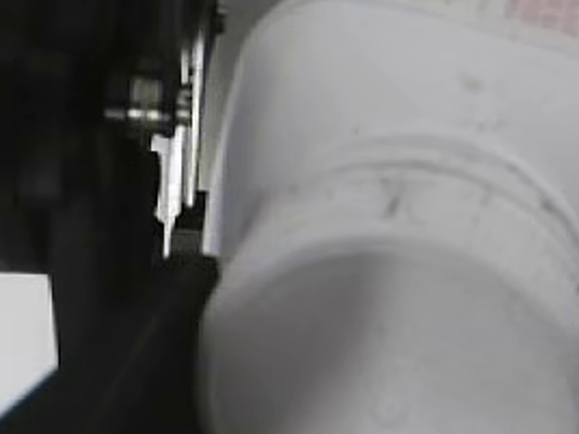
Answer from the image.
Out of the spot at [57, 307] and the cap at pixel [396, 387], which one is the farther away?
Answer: The spot at [57, 307].
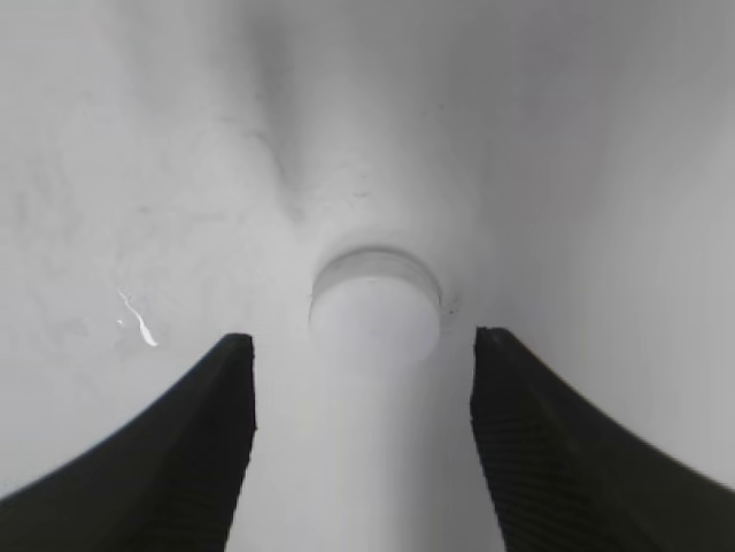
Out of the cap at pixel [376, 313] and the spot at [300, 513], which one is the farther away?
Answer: The spot at [300, 513].
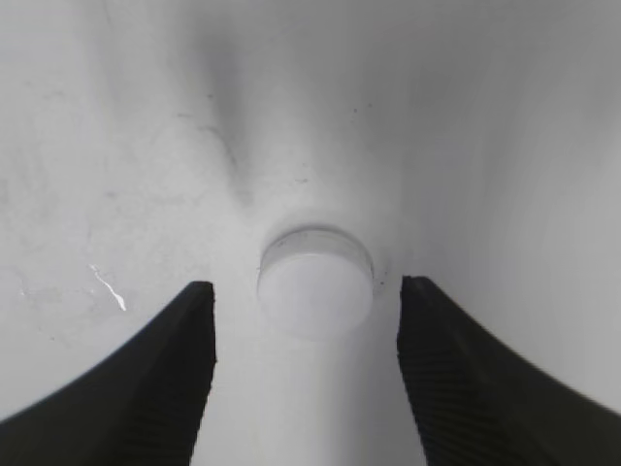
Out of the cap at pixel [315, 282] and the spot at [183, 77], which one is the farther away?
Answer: The cap at pixel [315, 282].
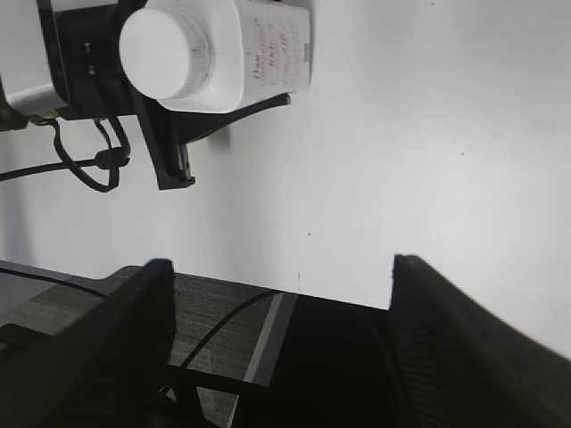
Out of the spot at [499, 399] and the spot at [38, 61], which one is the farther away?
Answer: The spot at [38, 61].
